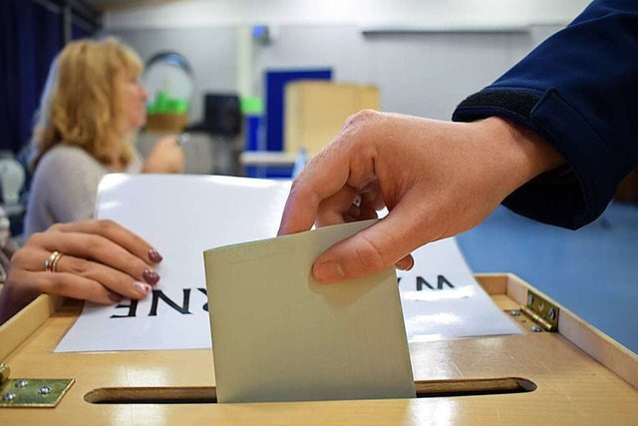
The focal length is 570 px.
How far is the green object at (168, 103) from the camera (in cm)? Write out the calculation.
Edge pixels: (147, 103), (189, 102)
Actual size: about 38.4 cm
Size in pixels = sqrt((189 - 147)^2 + (103 - 102)^2) = 42 px
Distance from the camera = focal length * actual size / size in pixels = 570 * 38.4 / 42 = 521.1 cm
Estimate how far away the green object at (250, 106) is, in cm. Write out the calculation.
Edge pixels: (240, 105), (264, 105)
Actual size: about 24.3 cm
Size in pixels = 264 - 240 = 24 px
Distance from the camera = focal length * actual size / size in pixels = 570 * 24.3 / 24 = 577.1 cm
